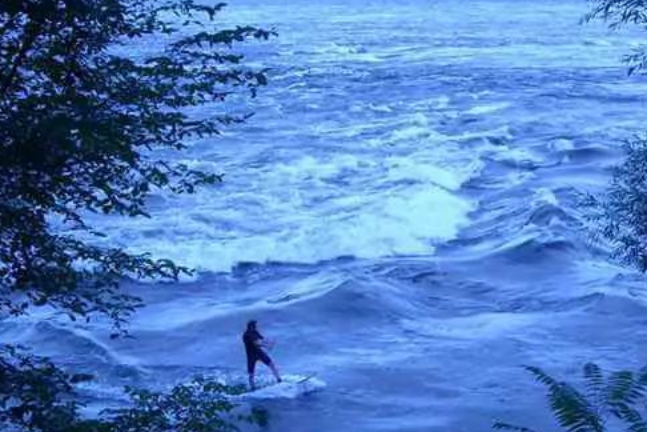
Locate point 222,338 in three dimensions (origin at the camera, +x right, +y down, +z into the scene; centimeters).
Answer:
(-246, 300, 2839)

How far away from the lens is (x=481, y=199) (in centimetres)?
4471

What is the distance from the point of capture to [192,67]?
32.8 ft

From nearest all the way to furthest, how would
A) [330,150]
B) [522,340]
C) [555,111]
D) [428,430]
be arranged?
[428,430]
[522,340]
[330,150]
[555,111]

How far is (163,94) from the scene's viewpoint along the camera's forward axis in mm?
9257

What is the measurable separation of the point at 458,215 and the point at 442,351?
16078 mm

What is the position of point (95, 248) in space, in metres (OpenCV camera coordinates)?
(-1.91, 0.28, 9.85)

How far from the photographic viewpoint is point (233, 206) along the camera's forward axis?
44193 mm

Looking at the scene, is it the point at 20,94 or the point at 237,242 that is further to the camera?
the point at 237,242

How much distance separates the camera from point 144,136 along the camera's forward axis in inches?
365

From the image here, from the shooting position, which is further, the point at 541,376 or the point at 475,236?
the point at 475,236

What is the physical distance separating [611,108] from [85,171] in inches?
2435

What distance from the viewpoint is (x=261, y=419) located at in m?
11.8

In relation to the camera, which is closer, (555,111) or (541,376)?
(541,376)

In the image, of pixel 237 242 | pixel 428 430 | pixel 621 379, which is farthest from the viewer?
pixel 237 242

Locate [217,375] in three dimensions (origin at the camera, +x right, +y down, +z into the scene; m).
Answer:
(-2.28, 3.45, 25.02)

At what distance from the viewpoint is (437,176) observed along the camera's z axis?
47.4 meters

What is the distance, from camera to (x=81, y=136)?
842 centimetres

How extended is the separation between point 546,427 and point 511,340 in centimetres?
640

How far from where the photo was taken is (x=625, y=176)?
1432 cm

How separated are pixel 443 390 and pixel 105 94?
15.4 m

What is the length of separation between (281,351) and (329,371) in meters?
2.24

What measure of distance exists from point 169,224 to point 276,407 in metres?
19.6
